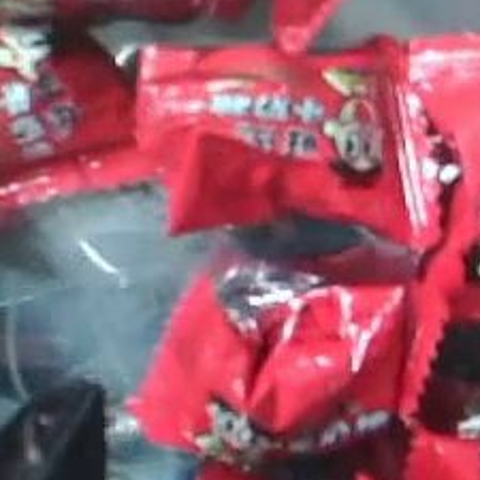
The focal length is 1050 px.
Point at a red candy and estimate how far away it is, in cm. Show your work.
Pixel: (261, 135)
Endpoints: (141, 142), (427, 142)
Size in the image = 427 − 141 = 286 px
True size ≈ 3.7 cm
Depth = focal length × true size / size in the image = 1050 × 3.7 / 286 = 13.6 cm
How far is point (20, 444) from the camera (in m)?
0.097
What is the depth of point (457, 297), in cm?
13.8
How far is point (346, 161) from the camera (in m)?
0.132
